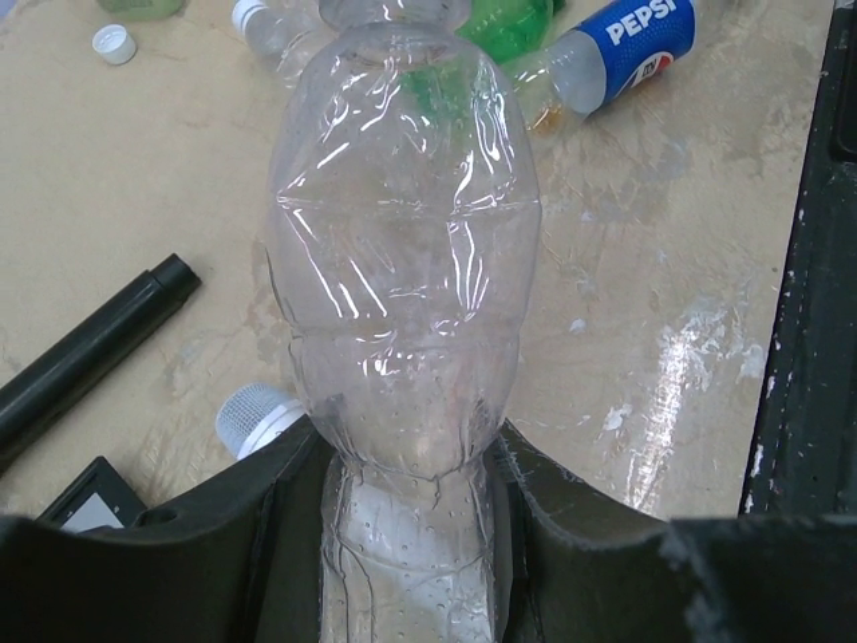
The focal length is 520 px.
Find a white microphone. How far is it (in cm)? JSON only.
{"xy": [260, 411], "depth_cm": 27.8}
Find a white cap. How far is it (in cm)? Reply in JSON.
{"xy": [114, 43], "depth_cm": 44.0}
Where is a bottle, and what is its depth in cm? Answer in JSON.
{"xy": [406, 206], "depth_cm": 9.3}
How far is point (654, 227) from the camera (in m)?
0.334
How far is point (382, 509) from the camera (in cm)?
9.3
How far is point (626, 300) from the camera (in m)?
0.320
